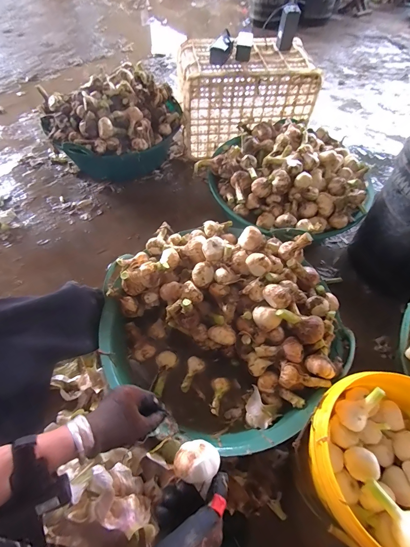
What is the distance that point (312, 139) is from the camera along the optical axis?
0.905 m

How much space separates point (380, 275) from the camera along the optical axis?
0.882 m

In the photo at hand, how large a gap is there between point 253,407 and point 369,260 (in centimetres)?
59.8

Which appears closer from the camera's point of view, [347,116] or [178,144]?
[178,144]

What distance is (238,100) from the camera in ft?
3.553

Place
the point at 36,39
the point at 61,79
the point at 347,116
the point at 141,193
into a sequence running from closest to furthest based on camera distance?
the point at 141,193 → the point at 347,116 → the point at 61,79 → the point at 36,39

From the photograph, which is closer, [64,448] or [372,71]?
[64,448]

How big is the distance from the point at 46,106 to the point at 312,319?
1.238 m

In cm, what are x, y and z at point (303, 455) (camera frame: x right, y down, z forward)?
(19.7, 36.3, 57.9)

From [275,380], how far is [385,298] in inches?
20.62

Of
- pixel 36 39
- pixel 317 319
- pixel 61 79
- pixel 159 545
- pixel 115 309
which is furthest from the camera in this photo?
pixel 36 39

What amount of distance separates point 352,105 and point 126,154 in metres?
1.365

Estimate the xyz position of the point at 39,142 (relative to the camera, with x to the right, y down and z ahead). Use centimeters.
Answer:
(-76.6, -60.8, 134.8)

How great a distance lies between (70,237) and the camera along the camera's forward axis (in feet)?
3.374

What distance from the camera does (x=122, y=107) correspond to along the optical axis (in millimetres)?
1022

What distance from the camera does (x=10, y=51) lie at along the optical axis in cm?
192.7

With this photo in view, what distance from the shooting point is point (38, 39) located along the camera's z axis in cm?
204.7

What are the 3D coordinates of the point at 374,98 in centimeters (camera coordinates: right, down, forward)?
(99.1, -102.5, 170.1)

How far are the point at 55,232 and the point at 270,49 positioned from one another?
1.081 metres

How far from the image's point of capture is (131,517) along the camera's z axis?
44.7cm

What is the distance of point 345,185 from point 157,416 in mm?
756

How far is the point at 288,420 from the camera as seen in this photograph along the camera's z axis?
56.0cm

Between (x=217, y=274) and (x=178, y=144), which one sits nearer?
(x=217, y=274)
